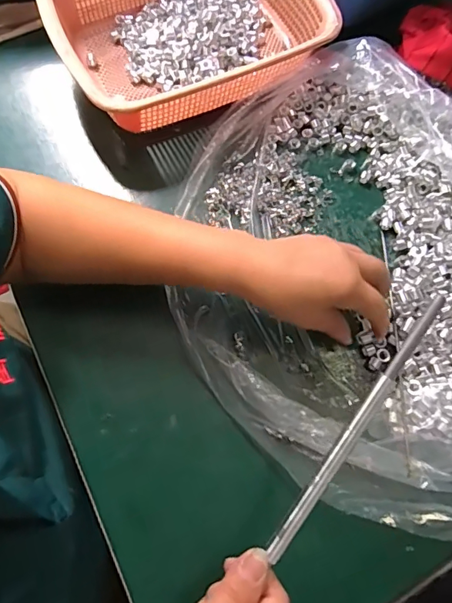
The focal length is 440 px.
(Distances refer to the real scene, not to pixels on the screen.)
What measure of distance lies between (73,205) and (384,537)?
1.222ft

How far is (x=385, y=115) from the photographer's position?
0.464 m

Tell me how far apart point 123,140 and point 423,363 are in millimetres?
376

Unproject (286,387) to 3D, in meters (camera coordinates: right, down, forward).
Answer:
(0.053, 0.071, 0.404)

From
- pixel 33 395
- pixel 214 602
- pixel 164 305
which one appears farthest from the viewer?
pixel 164 305

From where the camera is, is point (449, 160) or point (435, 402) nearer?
point (435, 402)

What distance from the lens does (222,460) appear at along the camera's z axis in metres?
0.388

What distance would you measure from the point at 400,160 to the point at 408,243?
96mm

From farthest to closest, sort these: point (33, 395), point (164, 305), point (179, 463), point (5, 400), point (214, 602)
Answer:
point (164, 305) → point (179, 463) → point (214, 602) → point (33, 395) → point (5, 400)

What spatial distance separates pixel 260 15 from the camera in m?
0.505

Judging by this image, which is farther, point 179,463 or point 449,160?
point 449,160

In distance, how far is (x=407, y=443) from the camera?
1.272 feet

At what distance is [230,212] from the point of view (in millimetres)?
445

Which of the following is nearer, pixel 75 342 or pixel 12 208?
pixel 12 208

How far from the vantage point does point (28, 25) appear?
480 millimetres

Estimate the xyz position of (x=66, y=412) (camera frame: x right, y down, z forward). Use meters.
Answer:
(-0.138, 0.090, 0.390)

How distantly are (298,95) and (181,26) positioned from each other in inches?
6.23

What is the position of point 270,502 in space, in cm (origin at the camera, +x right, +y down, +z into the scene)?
(3.5, 15.5, 37.7)

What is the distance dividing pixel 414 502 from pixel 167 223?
0.299 m

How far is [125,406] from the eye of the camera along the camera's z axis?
0.401 m

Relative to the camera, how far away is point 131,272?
1.146ft

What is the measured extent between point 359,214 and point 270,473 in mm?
270

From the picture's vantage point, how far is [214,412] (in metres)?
0.403
